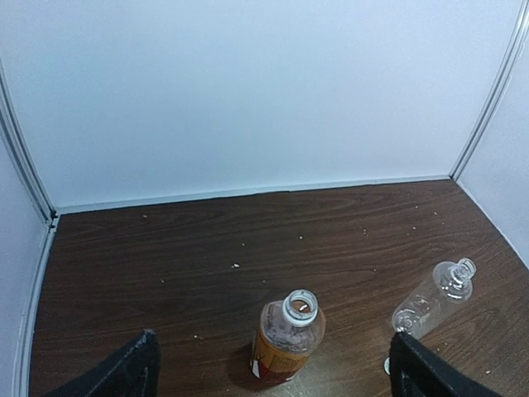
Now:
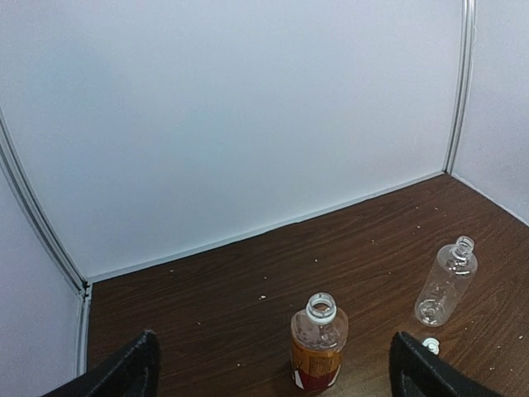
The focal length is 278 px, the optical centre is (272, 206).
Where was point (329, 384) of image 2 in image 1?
[287, 378]
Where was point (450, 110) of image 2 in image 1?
[474, 118]
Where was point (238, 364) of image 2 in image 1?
[195, 335]
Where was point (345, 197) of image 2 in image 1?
[346, 176]
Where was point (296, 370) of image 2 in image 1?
[256, 359]
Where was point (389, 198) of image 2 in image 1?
[390, 190]
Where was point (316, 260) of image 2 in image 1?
[301, 238]
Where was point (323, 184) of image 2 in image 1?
[326, 158]
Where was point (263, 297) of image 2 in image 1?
[236, 266]
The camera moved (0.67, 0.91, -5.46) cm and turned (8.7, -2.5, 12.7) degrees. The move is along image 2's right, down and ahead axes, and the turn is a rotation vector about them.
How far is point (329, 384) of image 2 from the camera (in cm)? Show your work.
In image 1: (287, 378)
Lens distortion: too large to triangulate
Estimated depth ≈ 33.3 cm
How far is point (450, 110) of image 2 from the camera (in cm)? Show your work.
In image 1: (474, 118)
Lens distortion: too large to triangulate
Estimated depth ≈ 74.1 cm
